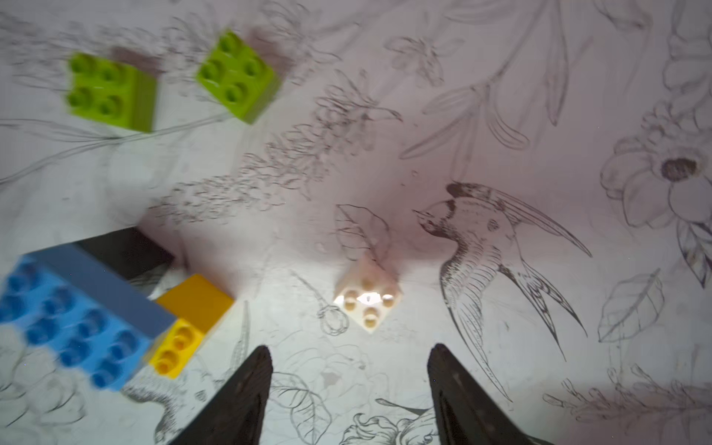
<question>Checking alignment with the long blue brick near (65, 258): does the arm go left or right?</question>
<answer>left</answer>
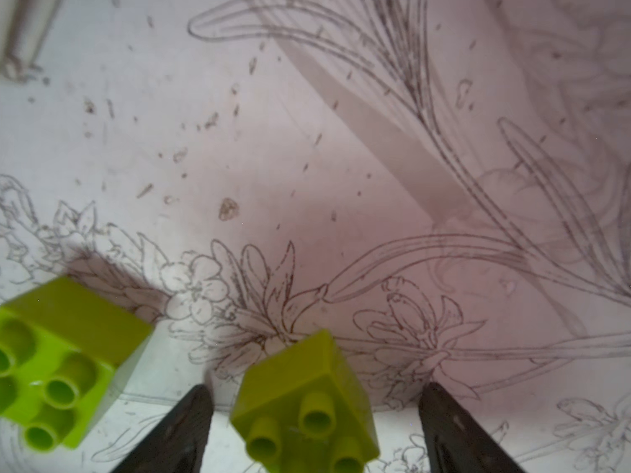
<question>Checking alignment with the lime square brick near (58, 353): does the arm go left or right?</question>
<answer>left</answer>
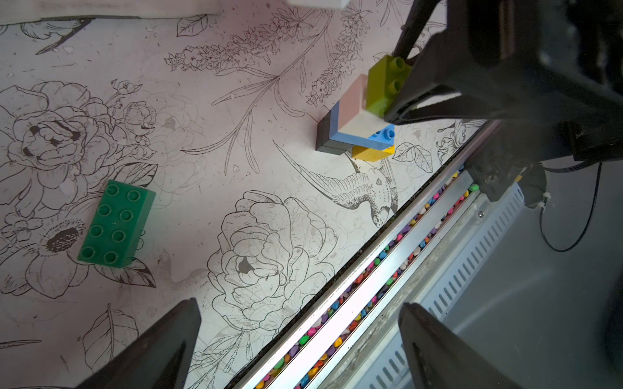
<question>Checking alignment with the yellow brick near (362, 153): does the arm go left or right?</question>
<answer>right</answer>
